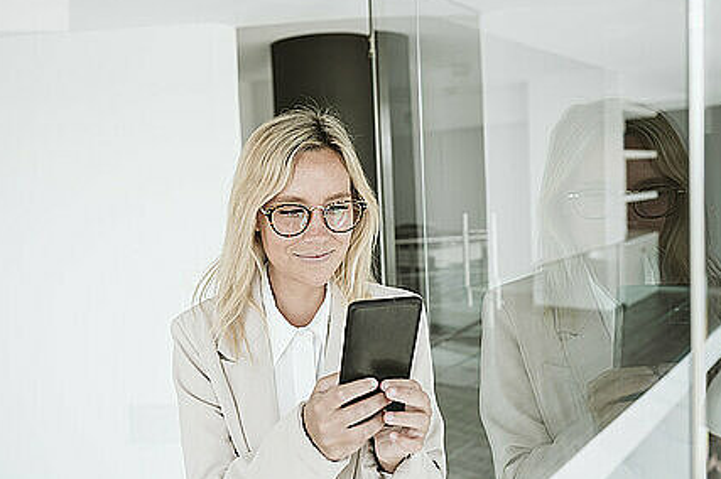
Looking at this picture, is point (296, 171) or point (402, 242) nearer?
point (296, 171)

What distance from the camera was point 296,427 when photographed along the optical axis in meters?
1.05

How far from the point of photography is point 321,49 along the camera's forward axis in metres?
3.82

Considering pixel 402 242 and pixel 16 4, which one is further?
pixel 16 4

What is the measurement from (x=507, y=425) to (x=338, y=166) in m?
0.45

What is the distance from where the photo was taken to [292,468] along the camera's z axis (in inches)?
41.3

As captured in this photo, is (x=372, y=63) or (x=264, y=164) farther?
(x=372, y=63)

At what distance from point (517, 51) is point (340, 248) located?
0.37 metres

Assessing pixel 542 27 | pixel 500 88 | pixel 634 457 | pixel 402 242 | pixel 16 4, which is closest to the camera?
pixel 634 457

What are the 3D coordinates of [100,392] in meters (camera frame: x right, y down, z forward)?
(-1.07, 0.63, 3.39)

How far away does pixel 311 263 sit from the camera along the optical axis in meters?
1.22

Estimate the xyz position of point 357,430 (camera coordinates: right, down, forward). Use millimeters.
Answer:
(-4, 234, 1026)

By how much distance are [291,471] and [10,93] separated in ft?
9.20

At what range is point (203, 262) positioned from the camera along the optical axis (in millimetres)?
3403

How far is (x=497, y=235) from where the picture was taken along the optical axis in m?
1.30

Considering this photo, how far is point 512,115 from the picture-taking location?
1164mm

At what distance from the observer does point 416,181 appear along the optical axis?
2290 millimetres

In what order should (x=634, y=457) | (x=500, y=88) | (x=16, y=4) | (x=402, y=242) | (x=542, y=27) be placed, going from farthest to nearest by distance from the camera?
(x=16, y=4)
(x=402, y=242)
(x=500, y=88)
(x=542, y=27)
(x=634, y=457)

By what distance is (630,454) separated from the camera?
0.83m

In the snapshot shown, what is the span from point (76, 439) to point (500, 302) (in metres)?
2.62

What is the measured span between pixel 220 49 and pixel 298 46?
0.56m

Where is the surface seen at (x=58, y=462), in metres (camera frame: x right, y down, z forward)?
(-1.25, 0.92, 3.40)

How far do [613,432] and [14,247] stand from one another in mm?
3002
